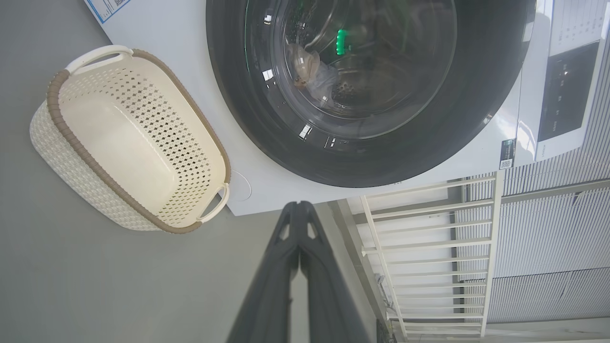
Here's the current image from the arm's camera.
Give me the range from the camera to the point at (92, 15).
around 42.6 centimetres
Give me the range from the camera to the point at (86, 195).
around 31.3 centimetres
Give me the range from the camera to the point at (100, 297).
around 34.1 centimetres
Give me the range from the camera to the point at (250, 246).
around 72.4 centimetres
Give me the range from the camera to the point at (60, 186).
around 32.6 centimetres
